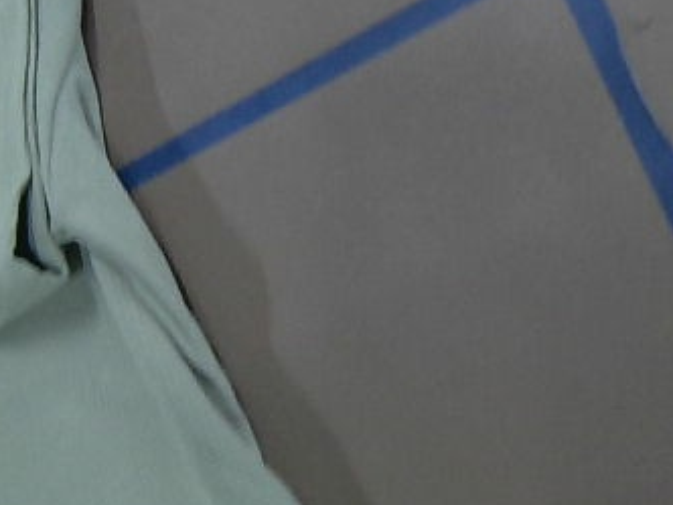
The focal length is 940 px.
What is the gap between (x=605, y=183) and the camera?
0.866 ft

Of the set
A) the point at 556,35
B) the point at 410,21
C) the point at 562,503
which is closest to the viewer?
the point at 562,503

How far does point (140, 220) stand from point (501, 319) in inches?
4.98

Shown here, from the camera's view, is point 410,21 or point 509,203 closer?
point 509,203

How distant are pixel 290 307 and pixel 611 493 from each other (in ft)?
0.374

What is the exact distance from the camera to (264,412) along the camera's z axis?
30.0 cm

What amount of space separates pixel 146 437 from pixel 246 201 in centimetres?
8.5

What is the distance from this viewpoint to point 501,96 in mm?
282

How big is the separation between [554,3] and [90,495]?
220mm

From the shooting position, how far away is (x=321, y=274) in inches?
11.77

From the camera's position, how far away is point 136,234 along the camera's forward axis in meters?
0.316

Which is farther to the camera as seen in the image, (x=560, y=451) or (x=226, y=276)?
(x=226, y=276)

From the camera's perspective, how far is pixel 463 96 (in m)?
0.287

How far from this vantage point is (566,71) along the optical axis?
27.4cm

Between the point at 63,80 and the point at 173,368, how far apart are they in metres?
0.111

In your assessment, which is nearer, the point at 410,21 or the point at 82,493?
the point at 410,21

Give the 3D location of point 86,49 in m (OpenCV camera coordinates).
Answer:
(-0.091, -0.074, 0.355)

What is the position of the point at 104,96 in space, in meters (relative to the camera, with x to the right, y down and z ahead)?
(-0.083, -0.056, 0.348)

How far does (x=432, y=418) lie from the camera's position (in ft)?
0.906

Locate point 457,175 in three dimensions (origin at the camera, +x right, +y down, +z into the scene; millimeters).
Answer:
(37, -24, 284)

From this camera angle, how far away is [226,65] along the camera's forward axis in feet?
1.071

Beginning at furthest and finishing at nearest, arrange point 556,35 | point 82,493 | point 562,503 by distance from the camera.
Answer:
point 82,493 > point 556,35 > point 562,503

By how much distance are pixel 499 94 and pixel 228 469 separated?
146mm
